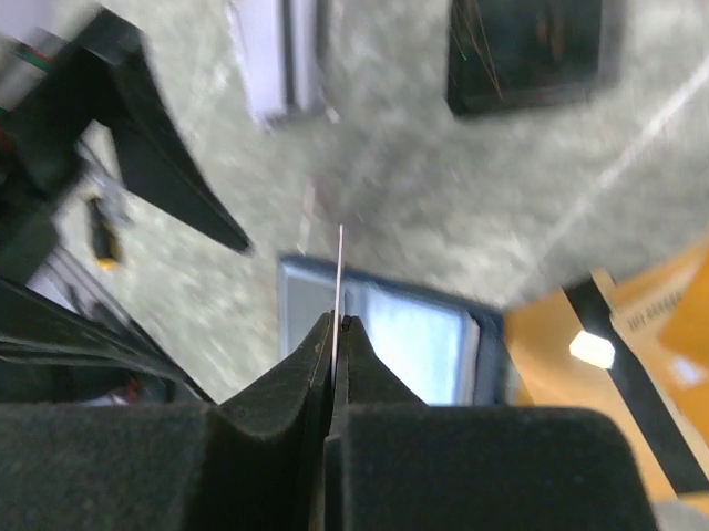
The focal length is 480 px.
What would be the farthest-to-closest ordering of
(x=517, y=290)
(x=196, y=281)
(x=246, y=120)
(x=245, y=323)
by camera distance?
(x=196, y=281)
(x=245, y=323)
(x=246, y=120)
(x=517, y=290)

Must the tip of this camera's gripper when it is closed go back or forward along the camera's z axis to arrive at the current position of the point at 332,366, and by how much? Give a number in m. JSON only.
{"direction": "back", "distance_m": 0.049}

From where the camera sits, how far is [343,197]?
27.5 centimetres

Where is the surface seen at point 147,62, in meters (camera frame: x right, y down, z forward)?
(-0.081, -0.080, 0.188)

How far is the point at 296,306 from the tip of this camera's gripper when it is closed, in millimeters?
154

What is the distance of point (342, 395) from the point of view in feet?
0.276

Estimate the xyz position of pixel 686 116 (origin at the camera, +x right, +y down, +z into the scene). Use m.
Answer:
(0.111, -0.050, 0.159)

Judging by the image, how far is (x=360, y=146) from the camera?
261 millimetres

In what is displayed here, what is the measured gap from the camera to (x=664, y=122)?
0.163 meters

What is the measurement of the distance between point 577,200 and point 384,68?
0.118 meters

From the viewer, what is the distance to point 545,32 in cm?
17.5

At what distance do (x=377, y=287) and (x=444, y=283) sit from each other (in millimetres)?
38

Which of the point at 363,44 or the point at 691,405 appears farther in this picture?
the point at 363,44

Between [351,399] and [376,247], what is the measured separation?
0.185 meters

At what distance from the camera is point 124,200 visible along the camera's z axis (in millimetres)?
495

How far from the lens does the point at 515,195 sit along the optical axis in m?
0.203

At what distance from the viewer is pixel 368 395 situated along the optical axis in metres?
0.084

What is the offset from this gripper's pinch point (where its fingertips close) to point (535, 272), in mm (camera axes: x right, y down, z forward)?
(81, -15, 53)

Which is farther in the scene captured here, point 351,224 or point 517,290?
point 351,224

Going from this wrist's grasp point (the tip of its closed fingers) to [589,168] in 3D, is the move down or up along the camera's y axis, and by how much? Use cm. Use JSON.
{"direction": "up", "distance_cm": 5.5}

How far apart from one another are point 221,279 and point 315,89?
0.580 feet

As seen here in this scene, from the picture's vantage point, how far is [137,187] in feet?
0.779

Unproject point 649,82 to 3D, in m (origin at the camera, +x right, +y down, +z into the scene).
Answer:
(0.103, -0.064, 0.164)

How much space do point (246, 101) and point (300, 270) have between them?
0.418ft

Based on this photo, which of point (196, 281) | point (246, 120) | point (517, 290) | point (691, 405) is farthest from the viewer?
point (196, 281)

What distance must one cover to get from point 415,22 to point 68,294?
612 millimetres

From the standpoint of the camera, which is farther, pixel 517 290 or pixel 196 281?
pixel 196 281
